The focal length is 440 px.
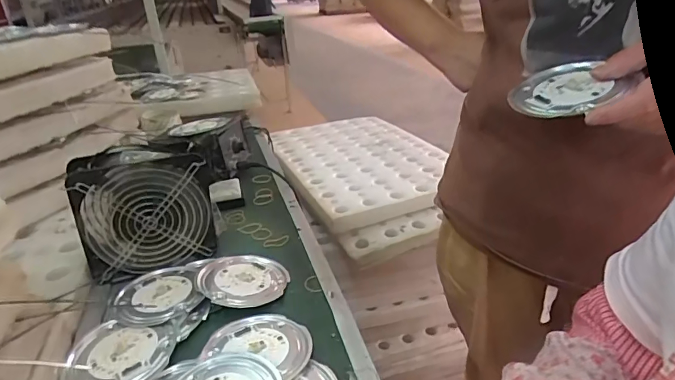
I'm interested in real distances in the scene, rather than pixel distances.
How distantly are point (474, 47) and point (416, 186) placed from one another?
1.300 feet

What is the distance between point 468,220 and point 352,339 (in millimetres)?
238

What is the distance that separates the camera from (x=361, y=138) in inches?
48.70

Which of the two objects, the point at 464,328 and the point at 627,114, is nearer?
the point at 627,114

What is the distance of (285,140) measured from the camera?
4.087 ft

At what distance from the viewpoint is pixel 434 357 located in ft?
3.52

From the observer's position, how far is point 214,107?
1.14m

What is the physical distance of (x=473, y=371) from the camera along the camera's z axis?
71.9 cm

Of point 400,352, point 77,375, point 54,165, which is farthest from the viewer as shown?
point 400,352

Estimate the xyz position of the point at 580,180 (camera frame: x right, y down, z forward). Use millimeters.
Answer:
(250, -10, 456)

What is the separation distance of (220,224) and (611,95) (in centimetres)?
45.8

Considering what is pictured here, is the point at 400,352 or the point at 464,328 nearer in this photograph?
the point at 464,328

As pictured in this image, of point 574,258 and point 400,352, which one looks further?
point 400,352

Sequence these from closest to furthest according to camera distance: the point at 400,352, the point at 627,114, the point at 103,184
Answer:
the point at 627,114
the point at 103,184
the point at 400,352

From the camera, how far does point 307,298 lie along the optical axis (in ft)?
1.66

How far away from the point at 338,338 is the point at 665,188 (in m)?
0.35

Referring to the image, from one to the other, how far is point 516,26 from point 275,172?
17.89 inches

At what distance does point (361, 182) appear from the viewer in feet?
3.18

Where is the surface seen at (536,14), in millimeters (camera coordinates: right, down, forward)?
(198, -175, 441)

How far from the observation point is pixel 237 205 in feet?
2.31

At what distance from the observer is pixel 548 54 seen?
44.3cm

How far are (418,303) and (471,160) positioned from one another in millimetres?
536

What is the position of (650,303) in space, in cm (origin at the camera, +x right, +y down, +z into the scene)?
(22.0, 8.0, 31.3)
